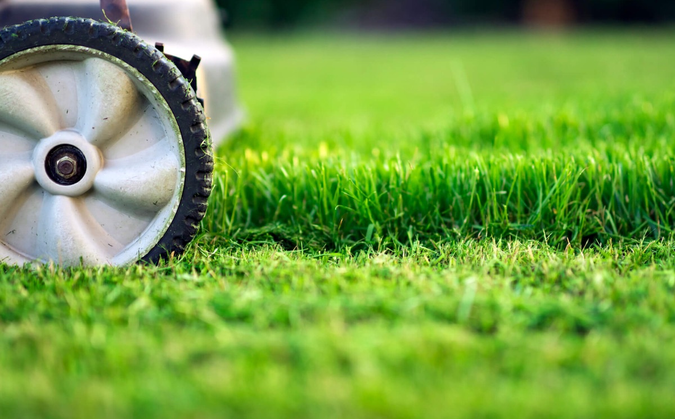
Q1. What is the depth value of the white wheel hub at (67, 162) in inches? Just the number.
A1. 26

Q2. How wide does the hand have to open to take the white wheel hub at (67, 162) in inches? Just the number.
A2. 2

